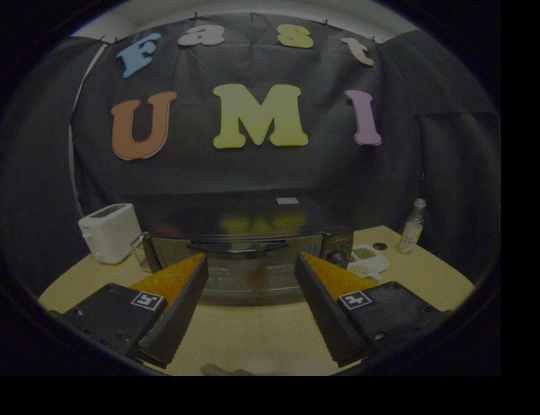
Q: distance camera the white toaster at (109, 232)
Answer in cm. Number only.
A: 37.3
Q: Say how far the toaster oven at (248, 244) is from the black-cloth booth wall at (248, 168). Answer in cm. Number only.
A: 42.9
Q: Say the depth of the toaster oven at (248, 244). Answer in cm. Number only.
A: 22.3
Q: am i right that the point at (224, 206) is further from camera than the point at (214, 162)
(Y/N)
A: N
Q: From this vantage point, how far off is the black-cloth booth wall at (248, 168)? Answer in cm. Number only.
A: 61.8
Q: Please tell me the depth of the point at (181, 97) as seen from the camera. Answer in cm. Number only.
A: 56.6
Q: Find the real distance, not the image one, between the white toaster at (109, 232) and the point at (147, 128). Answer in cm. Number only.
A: 46.1
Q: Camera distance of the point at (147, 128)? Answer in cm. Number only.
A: 57.1
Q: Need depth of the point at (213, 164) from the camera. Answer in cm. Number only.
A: 61.1
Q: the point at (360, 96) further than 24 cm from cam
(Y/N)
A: Y
